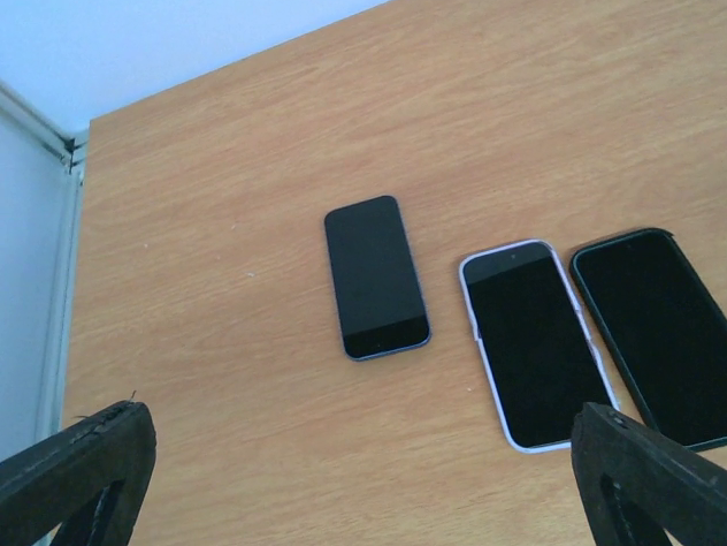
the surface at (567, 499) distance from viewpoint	291 millimetres
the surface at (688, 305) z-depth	311 millimetres
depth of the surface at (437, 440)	325 millimetres
